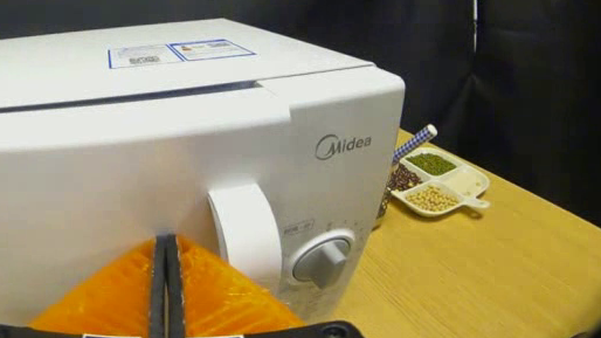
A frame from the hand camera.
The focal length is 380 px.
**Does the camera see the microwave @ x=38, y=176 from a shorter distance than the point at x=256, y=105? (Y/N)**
Y

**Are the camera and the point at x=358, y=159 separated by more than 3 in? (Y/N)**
Y

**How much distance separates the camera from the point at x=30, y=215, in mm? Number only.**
110

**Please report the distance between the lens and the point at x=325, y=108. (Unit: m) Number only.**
0.150

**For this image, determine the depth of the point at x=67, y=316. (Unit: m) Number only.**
0.086

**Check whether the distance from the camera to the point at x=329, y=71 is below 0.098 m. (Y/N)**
N

